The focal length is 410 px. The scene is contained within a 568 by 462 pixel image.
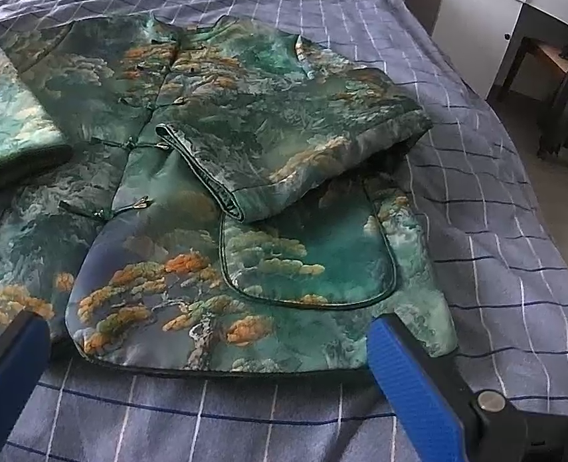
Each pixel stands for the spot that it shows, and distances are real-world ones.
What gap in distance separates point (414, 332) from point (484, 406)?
0.687 feet

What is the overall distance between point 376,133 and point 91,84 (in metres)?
0.355

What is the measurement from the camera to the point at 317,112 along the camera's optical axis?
433mm

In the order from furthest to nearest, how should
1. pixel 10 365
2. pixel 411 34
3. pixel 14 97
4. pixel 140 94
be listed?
pixel 411 34, pixel 140 94, pixel 14 97, pixel 10 365

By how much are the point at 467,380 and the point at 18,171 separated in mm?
429

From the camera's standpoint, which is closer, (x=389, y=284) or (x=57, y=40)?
(x=389, y=284)

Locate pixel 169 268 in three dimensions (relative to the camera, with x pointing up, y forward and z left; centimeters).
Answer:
(-2.8, 28.5, 8.1)

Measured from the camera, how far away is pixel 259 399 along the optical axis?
0.270 meters

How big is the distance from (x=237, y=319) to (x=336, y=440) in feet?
0.373

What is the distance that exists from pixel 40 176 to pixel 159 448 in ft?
0.851

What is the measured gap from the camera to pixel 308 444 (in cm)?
25.6

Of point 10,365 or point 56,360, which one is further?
point 56,360

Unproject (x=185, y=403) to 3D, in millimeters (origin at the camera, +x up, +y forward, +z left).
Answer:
(-120, 257, 63)

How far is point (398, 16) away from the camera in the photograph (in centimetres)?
96.9

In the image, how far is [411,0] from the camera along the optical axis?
5.813ft

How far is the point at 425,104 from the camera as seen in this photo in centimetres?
58.2

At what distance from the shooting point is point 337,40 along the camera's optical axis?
0.703 meters

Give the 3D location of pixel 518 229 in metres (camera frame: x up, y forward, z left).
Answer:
(-0.005, 0.430, -0.283)

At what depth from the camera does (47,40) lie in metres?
0.508

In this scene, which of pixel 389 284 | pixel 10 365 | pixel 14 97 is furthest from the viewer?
pixel 14 97

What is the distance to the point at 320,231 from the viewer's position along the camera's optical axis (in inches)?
13.69

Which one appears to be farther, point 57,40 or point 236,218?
point 57,40

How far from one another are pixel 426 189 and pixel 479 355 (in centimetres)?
20.8
